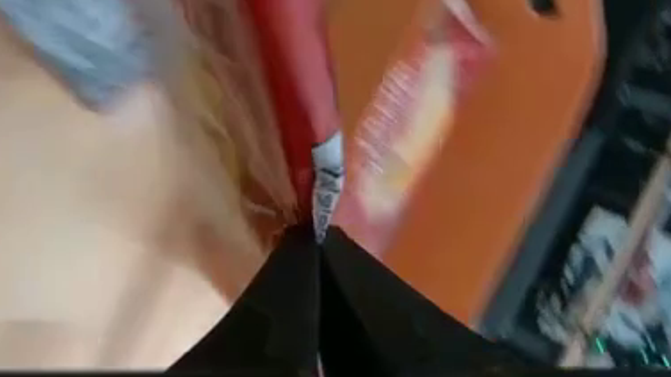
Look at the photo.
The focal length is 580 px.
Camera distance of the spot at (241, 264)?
37.8 cm
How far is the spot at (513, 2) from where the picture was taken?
36.6 cm
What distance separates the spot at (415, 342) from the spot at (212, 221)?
28.2 cm
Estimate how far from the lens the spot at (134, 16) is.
23.6 cm
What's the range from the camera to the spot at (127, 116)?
25.5 cm
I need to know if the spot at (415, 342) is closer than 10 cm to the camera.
yes
